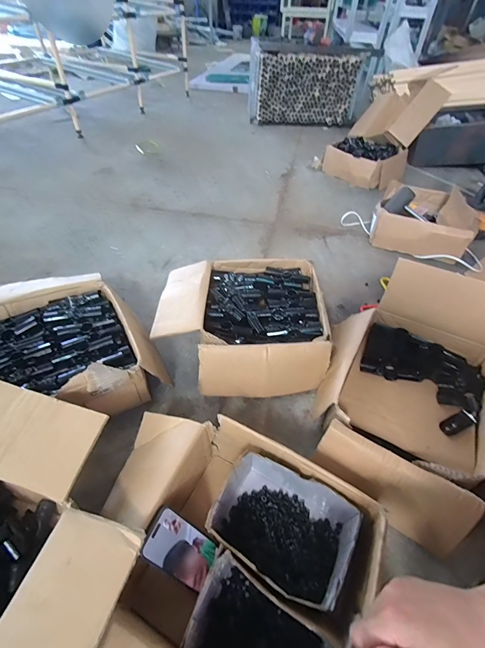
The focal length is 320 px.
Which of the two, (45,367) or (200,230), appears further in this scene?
(200,230)

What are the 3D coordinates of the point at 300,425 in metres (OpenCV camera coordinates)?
(0.133, 0.231, 0.728)

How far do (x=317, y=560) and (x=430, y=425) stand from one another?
1.114 feet

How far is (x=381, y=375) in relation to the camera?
736 mm

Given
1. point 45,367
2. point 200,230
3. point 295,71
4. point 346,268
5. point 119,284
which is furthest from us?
point 295,71

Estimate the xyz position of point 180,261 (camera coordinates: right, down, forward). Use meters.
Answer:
(-0.227, -0.229, 1.176)

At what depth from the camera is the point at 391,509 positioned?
1.840ft

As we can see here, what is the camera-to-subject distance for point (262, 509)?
1.901ft

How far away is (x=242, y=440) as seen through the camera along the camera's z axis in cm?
59.6

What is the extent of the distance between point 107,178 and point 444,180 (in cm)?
179.8

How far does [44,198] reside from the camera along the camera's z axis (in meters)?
1.471

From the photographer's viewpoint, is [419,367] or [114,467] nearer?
[114,467]

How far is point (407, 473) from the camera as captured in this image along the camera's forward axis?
54.4 centimetres

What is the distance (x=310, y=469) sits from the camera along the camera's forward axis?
0.543 metres

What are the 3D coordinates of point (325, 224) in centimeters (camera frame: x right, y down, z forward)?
(35.5, -42.2, 136.3)

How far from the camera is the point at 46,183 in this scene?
158.0 cm

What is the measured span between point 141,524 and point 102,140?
2219 mm

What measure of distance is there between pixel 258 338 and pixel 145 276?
0.528 meters

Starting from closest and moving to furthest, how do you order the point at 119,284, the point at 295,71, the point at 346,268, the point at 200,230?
1. the point at 119,284
2. the point at 346,268
3. the point at 200,230
4. the point at 295,71

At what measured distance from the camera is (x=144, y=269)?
44.03 inches

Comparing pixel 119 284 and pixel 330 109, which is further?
pixel 330 109

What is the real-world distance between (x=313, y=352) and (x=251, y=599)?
0.460m

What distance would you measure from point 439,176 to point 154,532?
2.095m
